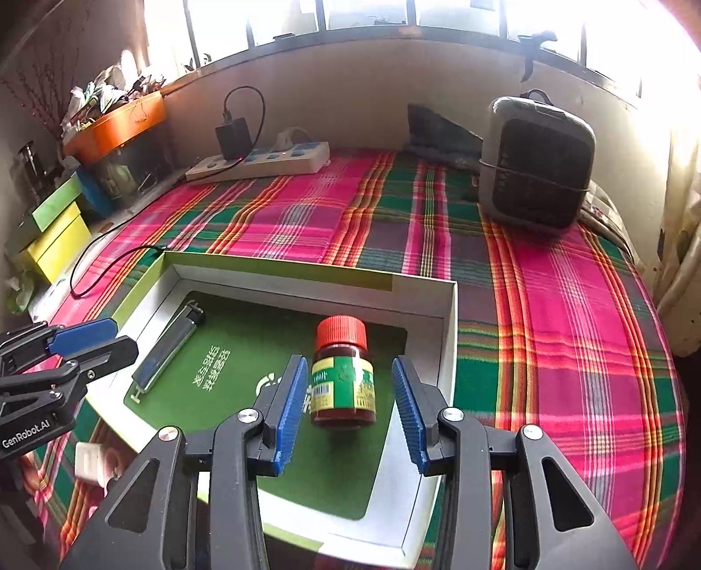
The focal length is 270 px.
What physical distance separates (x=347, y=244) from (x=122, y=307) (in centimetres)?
20.7

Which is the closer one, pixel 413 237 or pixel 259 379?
pixel 259 379

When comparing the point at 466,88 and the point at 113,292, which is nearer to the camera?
the point at 113,292

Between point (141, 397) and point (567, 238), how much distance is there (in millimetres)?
434

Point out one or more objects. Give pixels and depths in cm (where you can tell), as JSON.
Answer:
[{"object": "shallow box", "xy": [447, 343]}, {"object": "upright red-capped bottle", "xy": [343, 373], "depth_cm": 12.3}, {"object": "lighter", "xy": [169, 347], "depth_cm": 16.5}]

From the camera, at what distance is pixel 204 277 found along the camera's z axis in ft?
0.70

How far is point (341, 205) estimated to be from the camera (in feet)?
0.96

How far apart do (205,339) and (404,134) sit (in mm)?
404

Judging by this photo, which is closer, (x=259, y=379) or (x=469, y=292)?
(x=259, y=379)

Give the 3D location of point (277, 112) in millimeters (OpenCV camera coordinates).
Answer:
(-130, -311, 409)

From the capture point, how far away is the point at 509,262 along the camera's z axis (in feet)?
0.70

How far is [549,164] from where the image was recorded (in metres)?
0.18

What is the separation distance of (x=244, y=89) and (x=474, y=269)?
0.49m

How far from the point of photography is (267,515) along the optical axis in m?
0.10

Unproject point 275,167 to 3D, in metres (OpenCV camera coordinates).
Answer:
(-0.110, -0.174, 0.369)

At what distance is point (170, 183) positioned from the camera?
468mm

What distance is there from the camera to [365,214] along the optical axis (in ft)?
0.90

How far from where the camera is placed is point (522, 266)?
0.21 metres
